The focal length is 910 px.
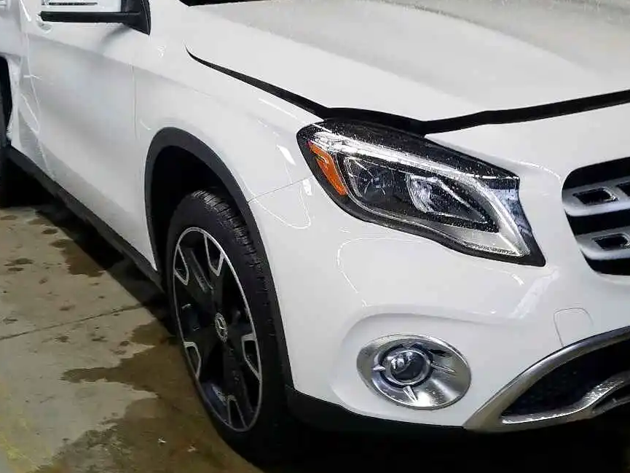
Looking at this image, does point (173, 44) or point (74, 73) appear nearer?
point (173, 44)

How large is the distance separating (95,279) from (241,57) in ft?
5.98

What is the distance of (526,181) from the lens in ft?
5.40

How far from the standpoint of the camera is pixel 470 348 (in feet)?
5.42

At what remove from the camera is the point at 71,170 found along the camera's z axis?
10.5 feet

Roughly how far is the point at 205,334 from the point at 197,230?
0.30 metres

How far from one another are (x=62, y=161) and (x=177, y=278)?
3.56 feet

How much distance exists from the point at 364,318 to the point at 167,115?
88cm

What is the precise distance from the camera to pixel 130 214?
270 cm

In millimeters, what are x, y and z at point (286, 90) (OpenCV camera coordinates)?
(-60, -309, 1910)

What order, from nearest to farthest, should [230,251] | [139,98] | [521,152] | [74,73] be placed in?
[521,152], [230,251], [139,98], [74,73]

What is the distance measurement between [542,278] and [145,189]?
4.13 feet

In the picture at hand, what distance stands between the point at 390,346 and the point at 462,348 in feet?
0.46

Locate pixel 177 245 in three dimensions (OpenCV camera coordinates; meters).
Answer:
(-0.35, 0.02, 2.36)

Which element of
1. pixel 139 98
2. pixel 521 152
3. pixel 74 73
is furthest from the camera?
pixel 74 73

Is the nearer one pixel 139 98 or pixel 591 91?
pixel 591 91

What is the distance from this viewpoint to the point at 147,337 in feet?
10.2

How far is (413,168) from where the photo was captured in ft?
5.61

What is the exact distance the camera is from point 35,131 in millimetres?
3599

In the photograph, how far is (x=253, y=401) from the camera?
2186mm

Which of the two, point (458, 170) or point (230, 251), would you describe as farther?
point (230, 251)

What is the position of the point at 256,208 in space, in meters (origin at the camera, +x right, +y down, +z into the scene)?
(-0.12, -0.06, 1.92)

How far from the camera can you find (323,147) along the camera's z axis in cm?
178
